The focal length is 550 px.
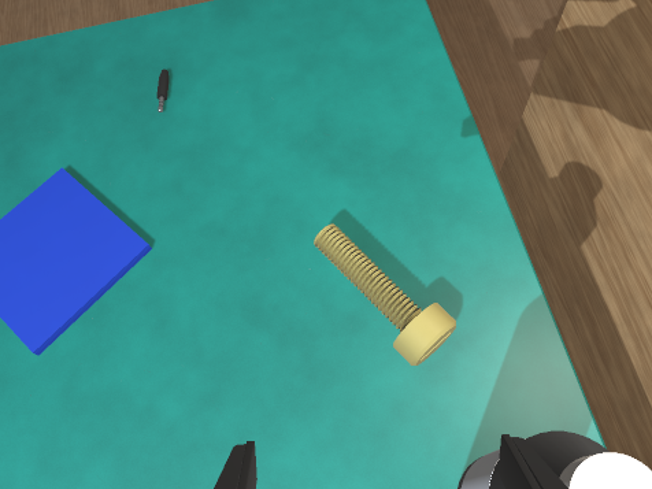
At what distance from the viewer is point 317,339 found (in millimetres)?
354

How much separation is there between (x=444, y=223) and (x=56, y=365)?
0.278 metres

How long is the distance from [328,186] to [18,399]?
0.251 metres

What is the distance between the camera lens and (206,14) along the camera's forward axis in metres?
0.488

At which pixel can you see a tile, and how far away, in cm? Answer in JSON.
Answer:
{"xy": [49, 259], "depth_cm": 38.6}

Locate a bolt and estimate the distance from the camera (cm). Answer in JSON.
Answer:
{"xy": [388, 297], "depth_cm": 33.6}

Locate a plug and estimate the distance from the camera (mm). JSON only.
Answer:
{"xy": [162, 88], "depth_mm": 445}

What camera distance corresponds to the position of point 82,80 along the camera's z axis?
0.466 m

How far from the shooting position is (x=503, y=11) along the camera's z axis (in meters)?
1.373

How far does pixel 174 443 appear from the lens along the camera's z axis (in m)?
0.332

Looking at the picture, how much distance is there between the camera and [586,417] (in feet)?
1.052

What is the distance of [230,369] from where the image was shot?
349 mm

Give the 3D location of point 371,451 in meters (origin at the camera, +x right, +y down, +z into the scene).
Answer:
(0.027, 0.123, 0.321)

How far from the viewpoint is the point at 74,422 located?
0.342 meters

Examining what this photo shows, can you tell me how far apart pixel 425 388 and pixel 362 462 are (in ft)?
0.193

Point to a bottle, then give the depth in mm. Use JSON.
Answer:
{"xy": [592, 481], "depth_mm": 168}

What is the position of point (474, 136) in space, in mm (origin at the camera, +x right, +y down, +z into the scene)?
(111, -81, 413)
